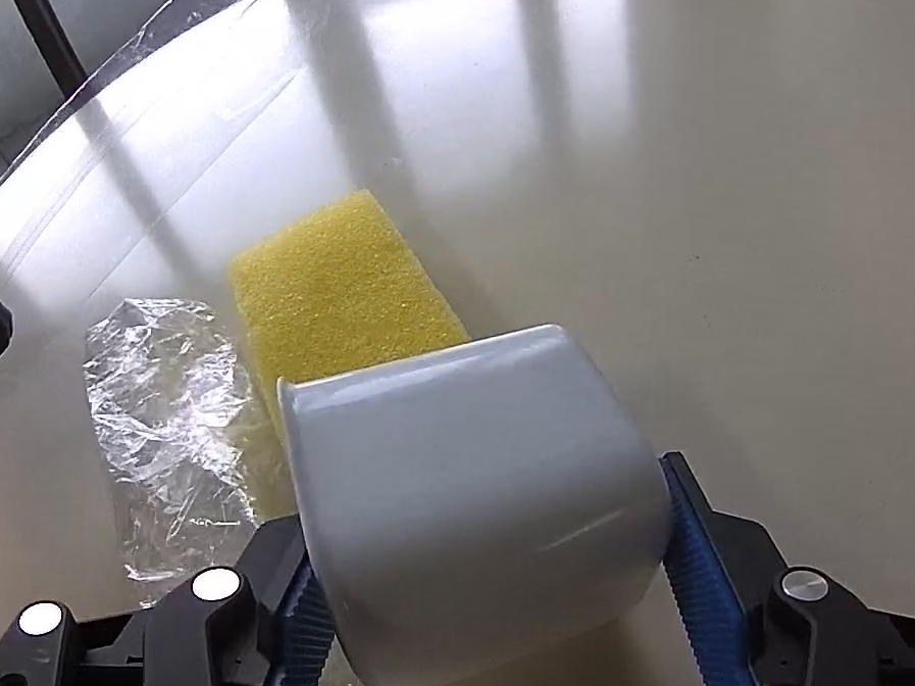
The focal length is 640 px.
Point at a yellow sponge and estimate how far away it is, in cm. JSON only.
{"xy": [336, 296], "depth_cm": 17.5}
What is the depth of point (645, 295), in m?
0.194
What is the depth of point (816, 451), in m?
0.150
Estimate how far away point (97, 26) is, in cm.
207.8
